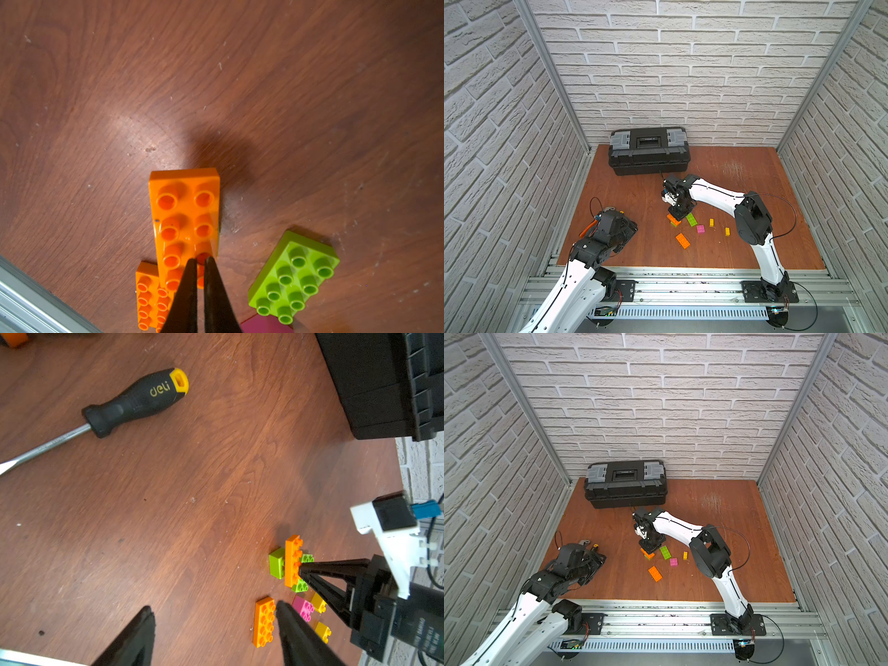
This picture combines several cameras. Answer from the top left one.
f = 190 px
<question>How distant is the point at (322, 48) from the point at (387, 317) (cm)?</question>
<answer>17.4</answer>
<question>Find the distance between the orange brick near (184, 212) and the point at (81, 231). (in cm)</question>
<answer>11.2</answer>
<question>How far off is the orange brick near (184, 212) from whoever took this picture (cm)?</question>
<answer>9.1</answer>
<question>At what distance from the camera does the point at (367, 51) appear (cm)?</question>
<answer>8.8</answer>
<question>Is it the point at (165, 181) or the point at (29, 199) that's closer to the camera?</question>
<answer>point at (165, 181)</answer>
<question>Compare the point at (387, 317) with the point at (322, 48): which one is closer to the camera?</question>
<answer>point at (322, 48)</answer>
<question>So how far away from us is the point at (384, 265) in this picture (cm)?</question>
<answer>13.0</answer>
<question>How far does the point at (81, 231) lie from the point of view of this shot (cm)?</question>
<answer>14.2</answer>
